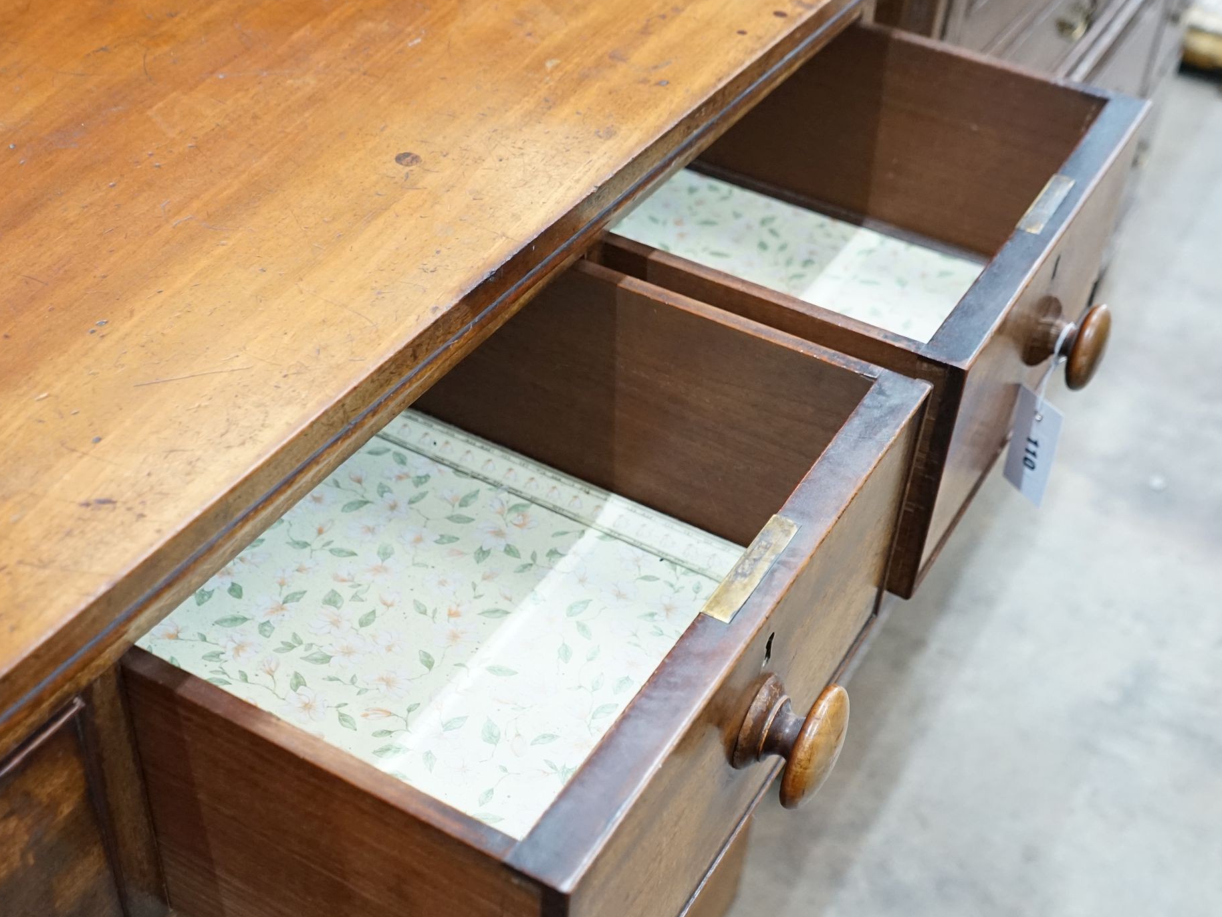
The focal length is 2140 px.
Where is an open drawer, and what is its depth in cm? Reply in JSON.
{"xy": [527, 669], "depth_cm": 113.7}
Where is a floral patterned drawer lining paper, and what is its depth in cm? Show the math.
Pixel: (453, 617)
Edges: (140, 641), (706, 598)
Span in pixels = sqrt((706 - 140)**2 + (641 - 598)**2) = 568 px
Actual span ~ 30.7 cm
Depth = focal length * actual span / span in pixels = 2140 * 30.7 / 568 = 115.7 cm
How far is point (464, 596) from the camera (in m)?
1.173
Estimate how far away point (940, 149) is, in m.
1.419
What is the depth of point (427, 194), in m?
1.053
